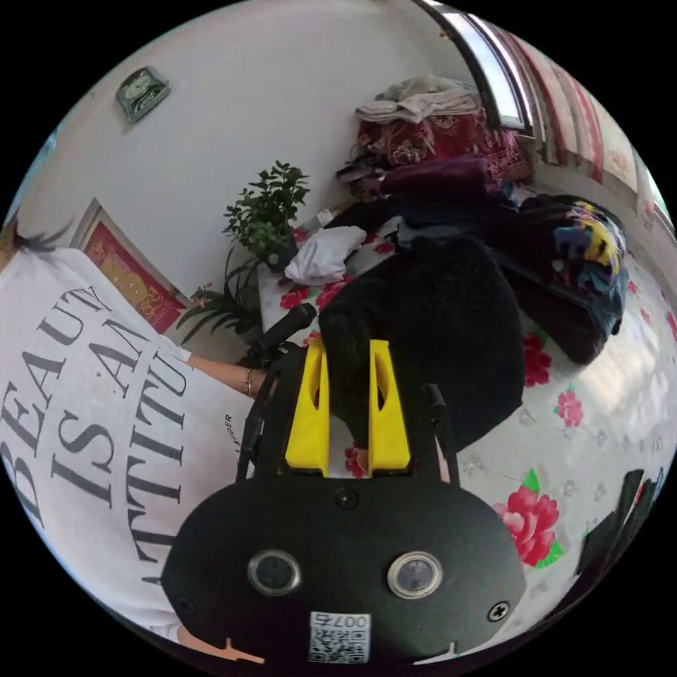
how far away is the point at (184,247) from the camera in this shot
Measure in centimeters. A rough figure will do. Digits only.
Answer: 105
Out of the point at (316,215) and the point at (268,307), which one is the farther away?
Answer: point at (316,215)
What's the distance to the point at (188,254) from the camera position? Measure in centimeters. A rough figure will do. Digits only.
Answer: 109
